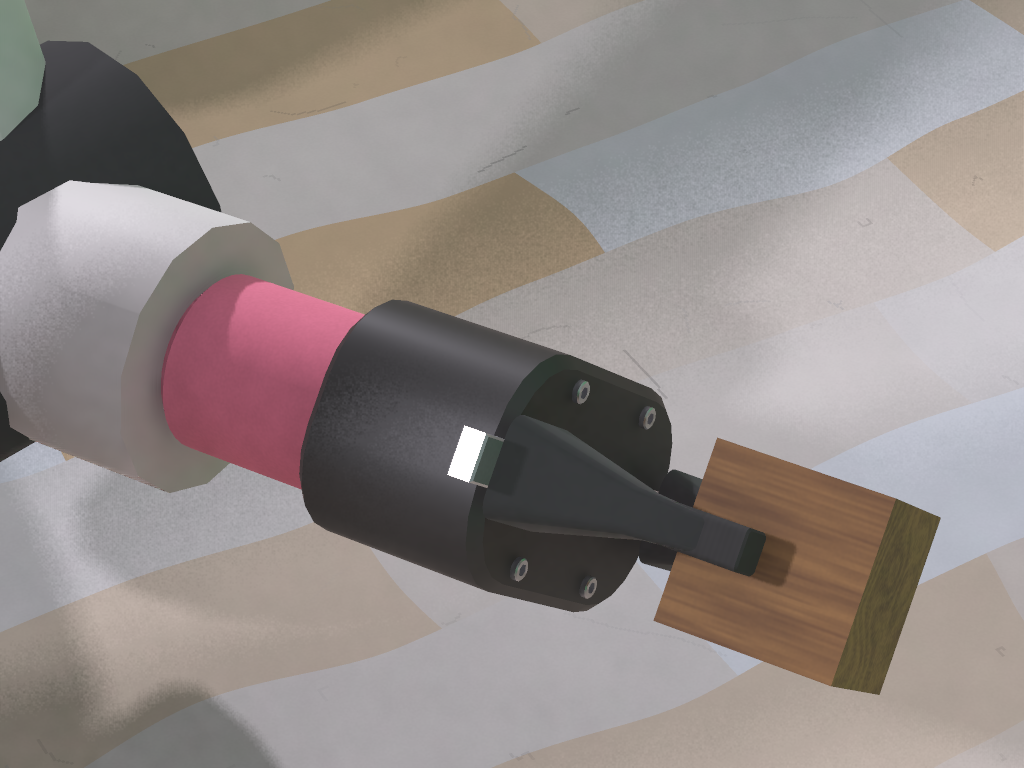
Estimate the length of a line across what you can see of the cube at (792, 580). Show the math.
Real size ≈ 3.8 cm
Edges: (765, 661), (829, 476)
Size in the image = sqrt((829 - 765)^2 + (661 - 476)^2) = 196 px
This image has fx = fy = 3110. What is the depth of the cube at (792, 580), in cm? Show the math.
Depth = focal length * real size / size in the image = 3110 * 3.8 / 196 = 60.3 cm
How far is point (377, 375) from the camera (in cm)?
63.5
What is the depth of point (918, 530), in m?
0.628
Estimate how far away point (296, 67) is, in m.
0.959
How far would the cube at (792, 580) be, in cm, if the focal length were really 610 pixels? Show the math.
Depth = focal length * real size / size in the image = 610 * 3.8 / 196 = 11.8 cm
